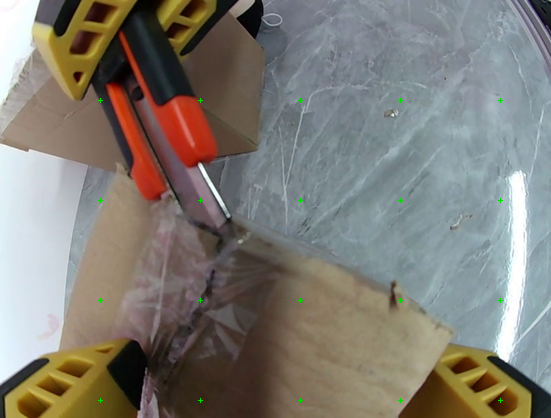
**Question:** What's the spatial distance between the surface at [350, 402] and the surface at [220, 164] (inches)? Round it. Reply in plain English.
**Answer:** Close to 11 in.

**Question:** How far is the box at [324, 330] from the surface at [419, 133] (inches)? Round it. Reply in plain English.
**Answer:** 8 in

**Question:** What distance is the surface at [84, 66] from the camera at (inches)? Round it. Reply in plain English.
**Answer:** The surface at [84, 66] sits about 3 in away.

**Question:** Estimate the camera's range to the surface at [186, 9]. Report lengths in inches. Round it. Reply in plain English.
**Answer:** About 3 in from the camera.

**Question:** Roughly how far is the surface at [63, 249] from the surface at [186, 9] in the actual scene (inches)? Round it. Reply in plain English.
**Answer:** Best guess: 19 in.

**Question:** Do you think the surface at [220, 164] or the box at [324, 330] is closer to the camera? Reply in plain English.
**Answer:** The box at [324, 330] sits closer.

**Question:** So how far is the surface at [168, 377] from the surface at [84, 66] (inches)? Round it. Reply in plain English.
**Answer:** approx 4 in

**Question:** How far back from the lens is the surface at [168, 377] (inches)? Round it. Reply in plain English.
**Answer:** The surface at [168, 377] sits about 3 in away.

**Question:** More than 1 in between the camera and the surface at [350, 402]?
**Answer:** yes

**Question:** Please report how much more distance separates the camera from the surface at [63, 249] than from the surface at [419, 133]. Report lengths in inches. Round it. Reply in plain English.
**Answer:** 8 in more distance.

